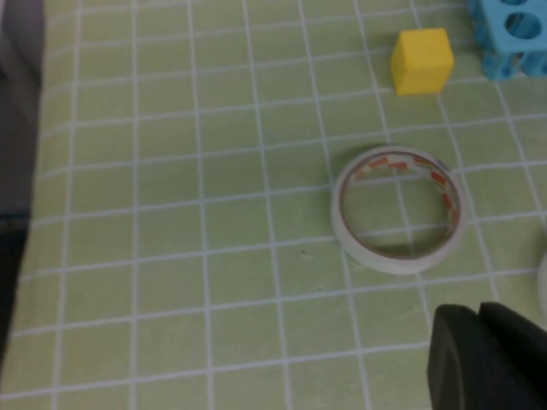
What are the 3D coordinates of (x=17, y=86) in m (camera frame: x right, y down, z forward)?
(-0.324, -0.157, 0.656)

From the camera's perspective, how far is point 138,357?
366 millimetres

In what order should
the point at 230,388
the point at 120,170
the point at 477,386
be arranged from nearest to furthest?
the point at 477,386 → the point at 230,388 → the point at 120,170

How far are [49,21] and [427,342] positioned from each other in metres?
0.46

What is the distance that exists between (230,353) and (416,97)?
277mm

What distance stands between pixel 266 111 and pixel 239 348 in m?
0.21

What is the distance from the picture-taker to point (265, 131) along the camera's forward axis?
0.46 meters

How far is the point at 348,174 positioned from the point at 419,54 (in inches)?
4.97

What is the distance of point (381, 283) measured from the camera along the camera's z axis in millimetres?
391

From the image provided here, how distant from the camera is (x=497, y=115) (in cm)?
46.1

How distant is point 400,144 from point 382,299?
0.14 metres

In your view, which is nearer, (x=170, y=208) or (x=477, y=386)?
(x=477, y=386)

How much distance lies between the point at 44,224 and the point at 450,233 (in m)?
0.32

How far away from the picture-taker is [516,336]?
96 mm

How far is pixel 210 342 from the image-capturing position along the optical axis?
1.218ft

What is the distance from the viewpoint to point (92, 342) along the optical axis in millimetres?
371

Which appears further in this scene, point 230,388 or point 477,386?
point 230,388

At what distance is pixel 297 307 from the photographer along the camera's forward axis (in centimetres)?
38.3

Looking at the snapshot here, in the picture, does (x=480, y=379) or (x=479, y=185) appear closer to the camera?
(x=480, y=379)

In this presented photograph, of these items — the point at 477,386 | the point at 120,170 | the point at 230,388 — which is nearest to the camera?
the point at 477,386

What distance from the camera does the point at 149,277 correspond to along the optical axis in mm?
393

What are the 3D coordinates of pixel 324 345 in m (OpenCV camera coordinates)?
(0.034, 0.095, 0.371)

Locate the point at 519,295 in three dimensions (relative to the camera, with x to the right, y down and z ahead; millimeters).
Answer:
(179, 62, 388)
